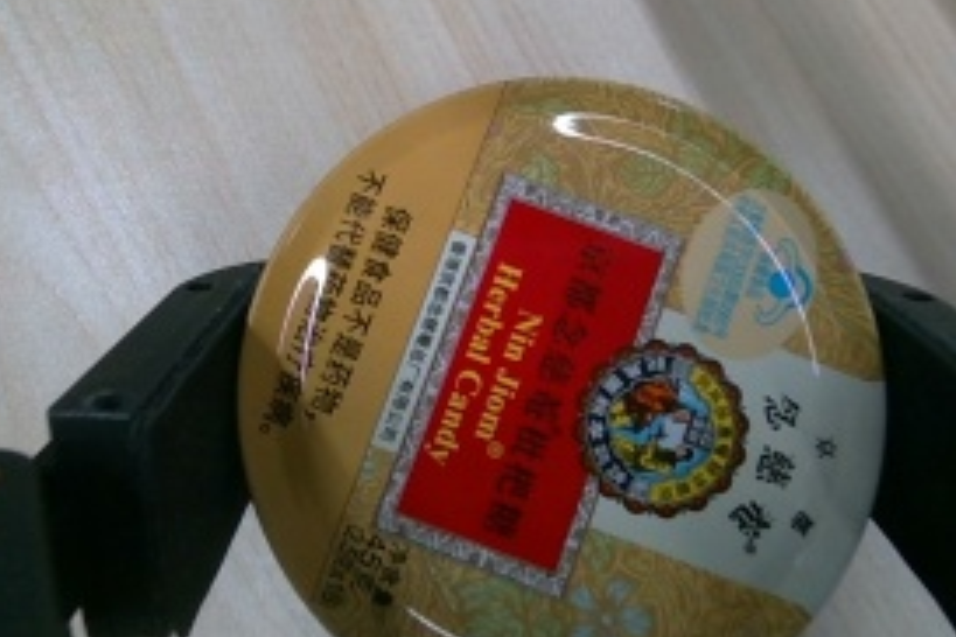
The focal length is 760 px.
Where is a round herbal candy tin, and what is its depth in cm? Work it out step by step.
Position in the image: (565, 358)
Opposite edges: (243, 374), (880, 374)
Apparent size = 880 - 243 = 637 px
Real size ≈ 6.0 cm
Depth = focal length · real size / apparent size = 760 · 6.0 / 637 = 7.2 cm
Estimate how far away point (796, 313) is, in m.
0.072
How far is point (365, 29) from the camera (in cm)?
12.2
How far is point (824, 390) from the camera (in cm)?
7.1
